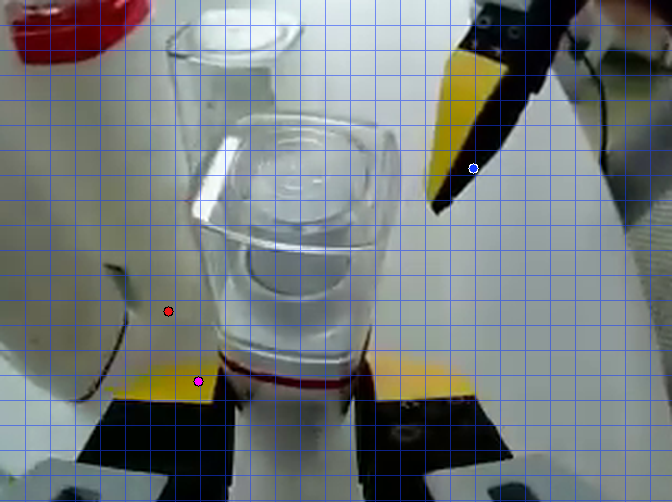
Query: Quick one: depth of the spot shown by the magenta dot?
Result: It's roughly 10.2 cm from the lens.
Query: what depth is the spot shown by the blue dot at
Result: Somewhere near 13.4 cm.
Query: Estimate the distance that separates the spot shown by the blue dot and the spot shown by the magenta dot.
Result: It comes to 9.7 cm.
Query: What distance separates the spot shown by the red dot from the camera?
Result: The camera is 16.5 cm from the spot shown by the red dot.
